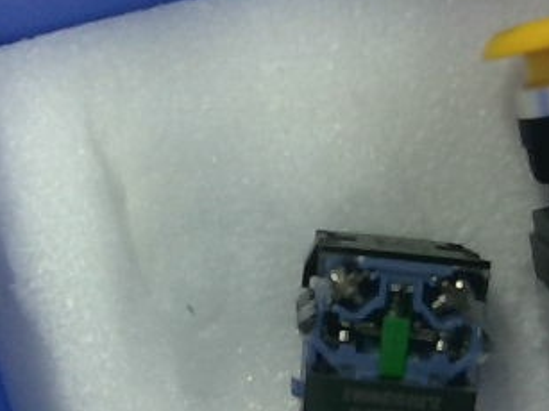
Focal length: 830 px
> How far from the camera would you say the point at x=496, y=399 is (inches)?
about 7.4 inches
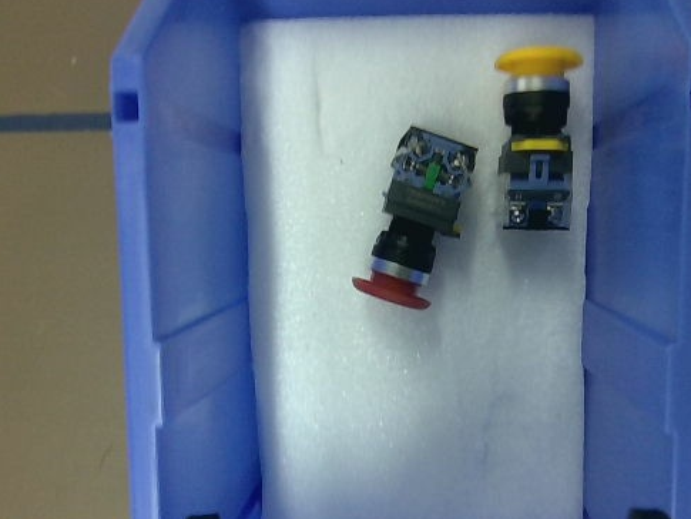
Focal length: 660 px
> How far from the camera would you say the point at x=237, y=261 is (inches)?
about 12.7 inches
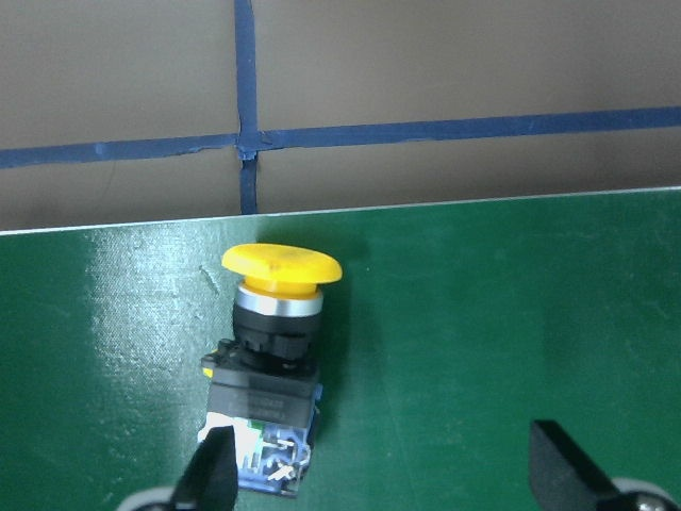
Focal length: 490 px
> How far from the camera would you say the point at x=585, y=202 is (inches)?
about 7.1 inches
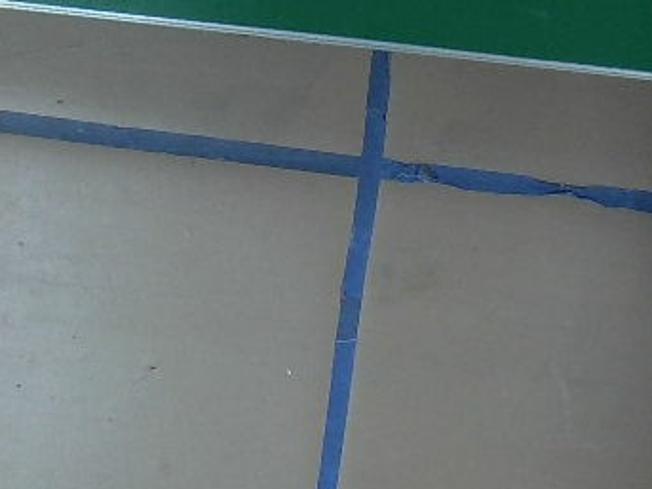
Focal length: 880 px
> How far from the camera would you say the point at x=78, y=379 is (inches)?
about 17.2 inches
